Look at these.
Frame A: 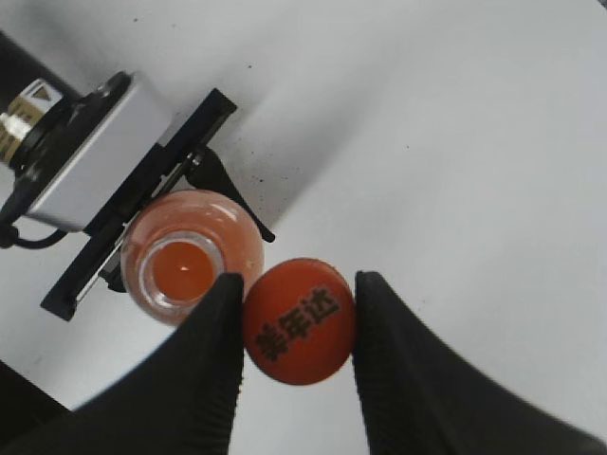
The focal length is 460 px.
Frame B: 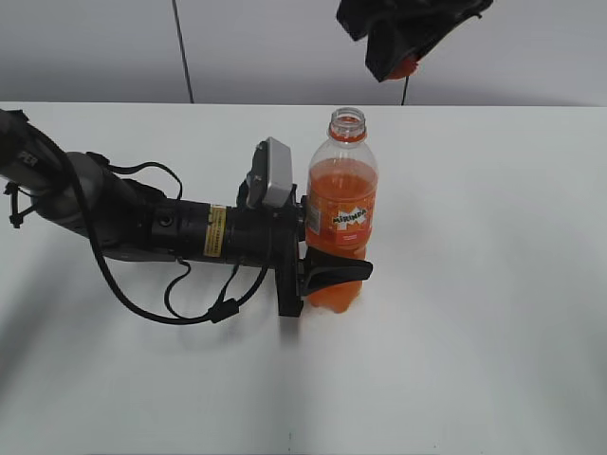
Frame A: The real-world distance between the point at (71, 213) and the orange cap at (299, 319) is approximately 12 cm.
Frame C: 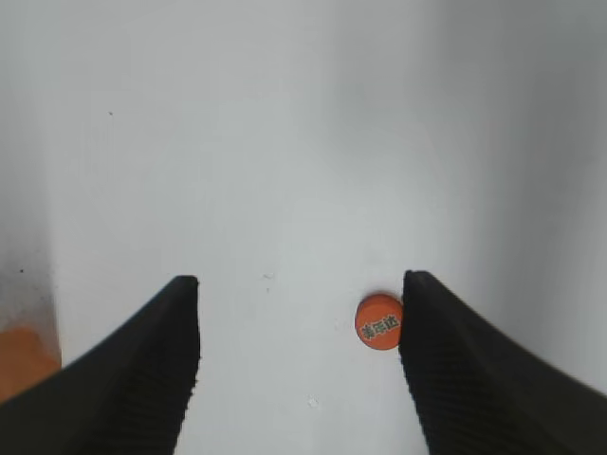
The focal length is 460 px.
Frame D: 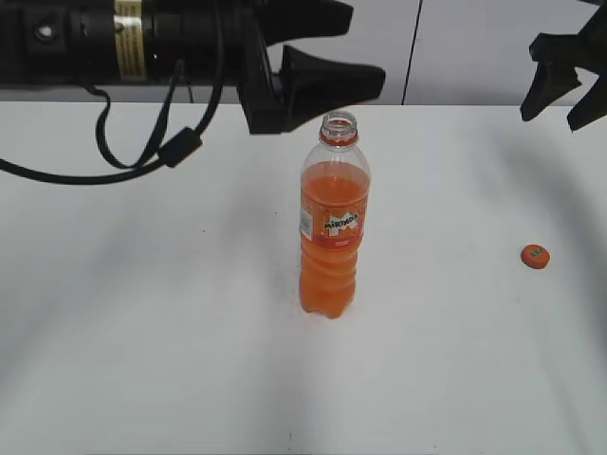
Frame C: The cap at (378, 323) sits 27 cm from the camera.
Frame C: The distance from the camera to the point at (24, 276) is 34 cm.
